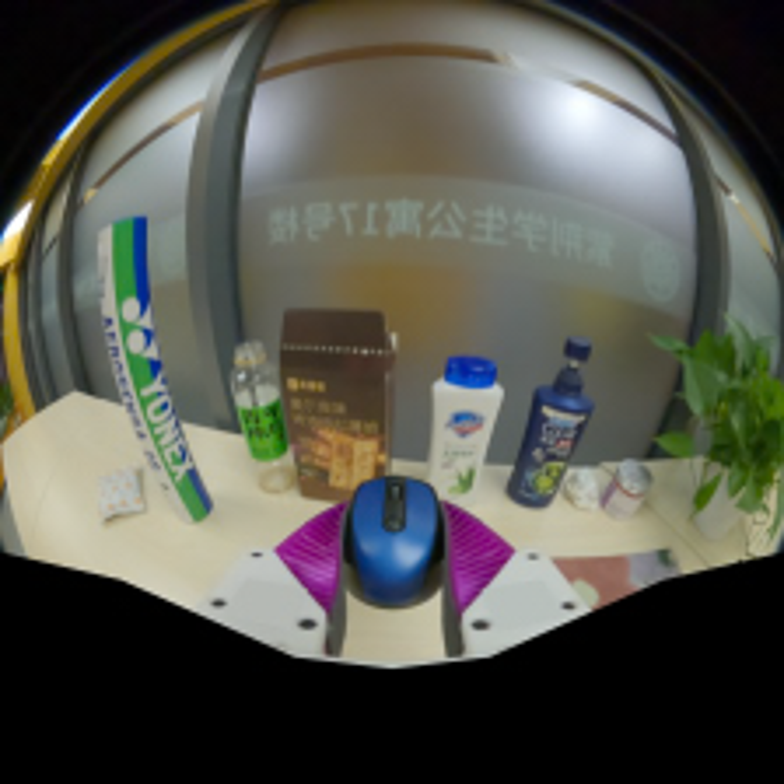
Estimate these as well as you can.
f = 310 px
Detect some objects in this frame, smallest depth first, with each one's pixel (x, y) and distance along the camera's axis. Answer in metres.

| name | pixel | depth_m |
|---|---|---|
| brown cardboard box | [337, 369] | 0.304 |
| dark blue pump bottle | [558, 414] | 0.315 |
| white bottle with blue cap | [467, 400] | 0.315 |
| clear plastic bottle | [257, 397] | 0.341 |
| small white packet | [579, 484] | 0.377 |

